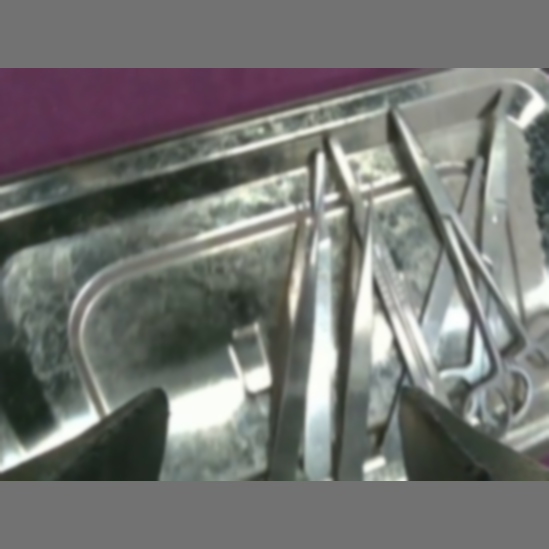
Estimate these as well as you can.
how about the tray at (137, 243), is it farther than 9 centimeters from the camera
Yes
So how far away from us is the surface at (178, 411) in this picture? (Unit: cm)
19.9 centimeters
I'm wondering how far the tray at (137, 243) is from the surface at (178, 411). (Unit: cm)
6.1 centimeters
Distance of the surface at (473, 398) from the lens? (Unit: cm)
22.3 centimeters
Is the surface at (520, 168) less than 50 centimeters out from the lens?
Yes
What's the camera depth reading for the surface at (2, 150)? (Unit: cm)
17.8 centimeters
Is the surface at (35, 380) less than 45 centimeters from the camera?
Yes
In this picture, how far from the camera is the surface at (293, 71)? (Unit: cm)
19.5 centimeters
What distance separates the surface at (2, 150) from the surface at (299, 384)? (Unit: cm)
12.7 centimeters
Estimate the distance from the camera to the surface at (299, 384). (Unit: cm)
20.7 centimeters
